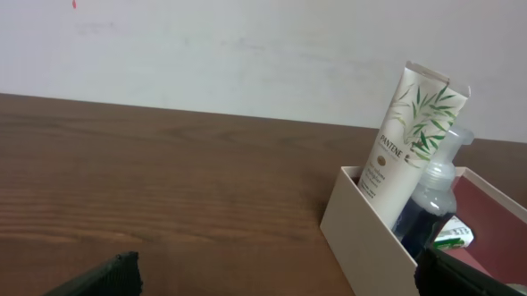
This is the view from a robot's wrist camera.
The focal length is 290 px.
**How deep is the tube near 412,130 relative to the fingertips, in the gripper's pointing direction?
(A) 15.9 cm (B) 54.0 cm (C) 29.3 cm**
(A) 15.9 cm

**How far must you still advance to be level with the bottle near 436,193?
(A) 16.6 cm (B) 9.2 cm**
(A) 16.6 cm

**How big is the sideways gap from the hand to the tube near 412,130, and which way?
(A) right 11.7 cm (B) left 11.7 cm**
(A) right 11.7 cm

**I need to center on the bottle near 436,193. Shift left or right?
(A) right (B) left**
(A) right

